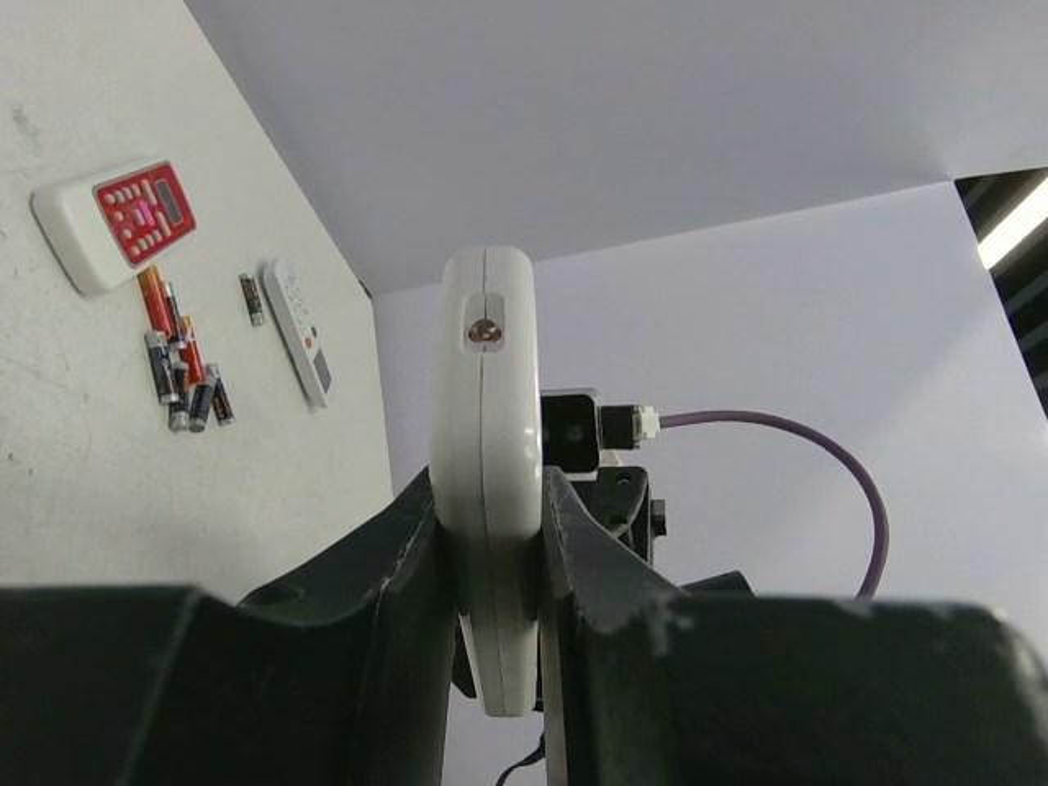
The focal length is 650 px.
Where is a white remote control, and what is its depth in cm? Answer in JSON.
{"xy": [279, 277], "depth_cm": 55.1}
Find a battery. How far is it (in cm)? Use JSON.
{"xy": [154, 339], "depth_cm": 37.2}
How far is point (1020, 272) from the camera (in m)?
2.303
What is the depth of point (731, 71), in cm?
70.5
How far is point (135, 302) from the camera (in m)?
0.369
